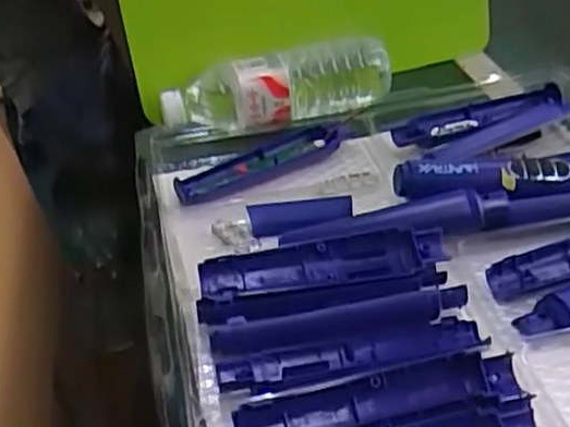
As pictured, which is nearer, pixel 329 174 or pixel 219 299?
pixel 219 299

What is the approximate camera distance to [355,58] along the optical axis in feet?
2.422

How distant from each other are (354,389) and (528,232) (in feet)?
0.635

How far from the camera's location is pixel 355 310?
1.582 feet

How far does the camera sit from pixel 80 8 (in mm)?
1206

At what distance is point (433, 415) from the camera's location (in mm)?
417

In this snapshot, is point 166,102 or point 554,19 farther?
point 554,19

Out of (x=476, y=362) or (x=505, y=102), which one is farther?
(x=505, y=102)

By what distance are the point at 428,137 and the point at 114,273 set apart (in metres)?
0.681

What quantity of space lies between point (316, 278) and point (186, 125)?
10.32 inches

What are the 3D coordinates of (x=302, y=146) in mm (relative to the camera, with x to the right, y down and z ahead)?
(15, -59, 671)

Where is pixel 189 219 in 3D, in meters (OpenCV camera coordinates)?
(-0.078, 0.005, 0.618)

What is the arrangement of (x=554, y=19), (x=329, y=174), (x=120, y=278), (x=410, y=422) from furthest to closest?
(x=120, y=278), (x=554, y=19), (x=329, y=174), (x=410, y=422)

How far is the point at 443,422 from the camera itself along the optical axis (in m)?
0.414

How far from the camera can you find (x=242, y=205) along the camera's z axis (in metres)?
0.616

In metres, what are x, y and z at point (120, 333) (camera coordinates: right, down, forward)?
(-0.229, 0.168, 1.057)

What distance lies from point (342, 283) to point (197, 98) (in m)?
0.304

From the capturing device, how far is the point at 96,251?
49.94 inches

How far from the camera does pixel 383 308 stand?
0.484 metres

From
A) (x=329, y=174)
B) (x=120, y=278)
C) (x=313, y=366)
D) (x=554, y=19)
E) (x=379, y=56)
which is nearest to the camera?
(x=313, y=366)

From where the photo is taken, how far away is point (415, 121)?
0.686m

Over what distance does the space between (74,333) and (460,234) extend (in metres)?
0.638

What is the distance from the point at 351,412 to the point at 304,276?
10.4 cm
